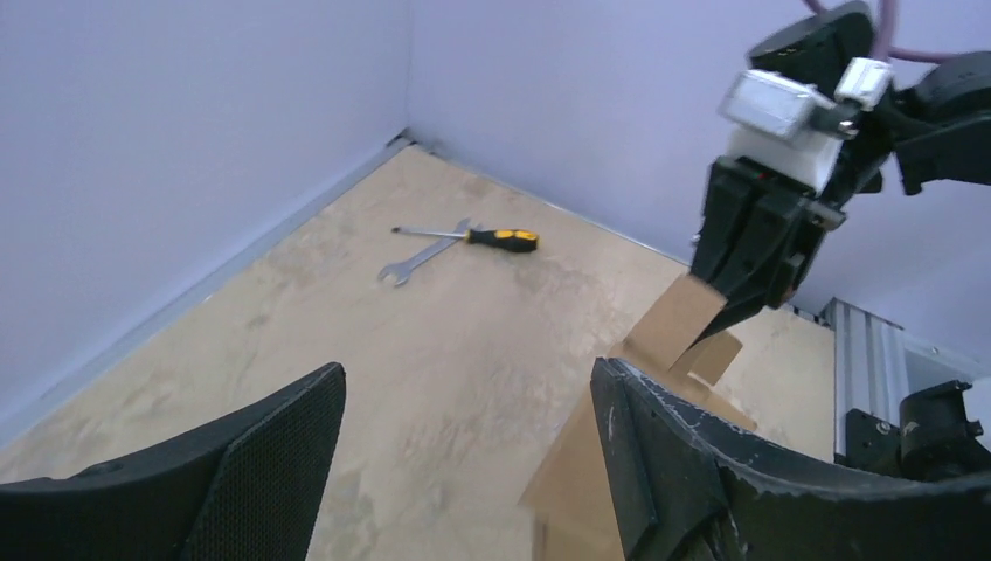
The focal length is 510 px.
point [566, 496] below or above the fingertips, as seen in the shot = Below.
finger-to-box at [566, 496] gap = 127 millimeters.
